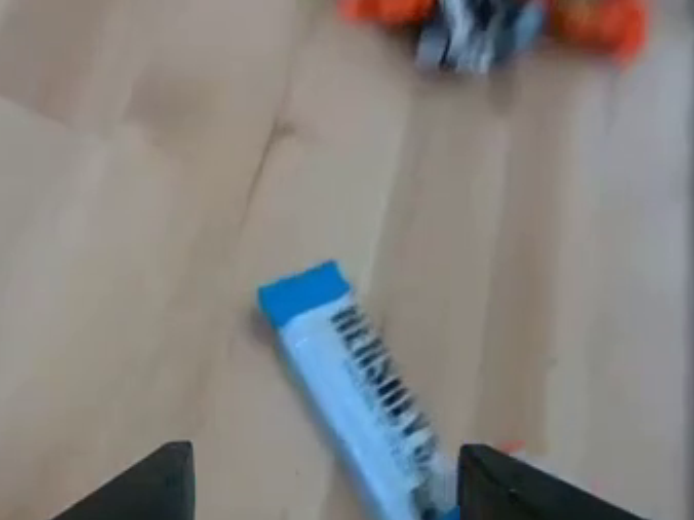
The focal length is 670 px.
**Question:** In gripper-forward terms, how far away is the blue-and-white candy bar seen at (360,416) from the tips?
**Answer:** Roughly 7.4 centimetres

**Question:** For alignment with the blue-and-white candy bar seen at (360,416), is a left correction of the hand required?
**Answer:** Nope

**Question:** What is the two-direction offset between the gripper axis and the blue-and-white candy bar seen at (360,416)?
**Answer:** Right by 1.5 centimetres / down by 2.5 centimetres

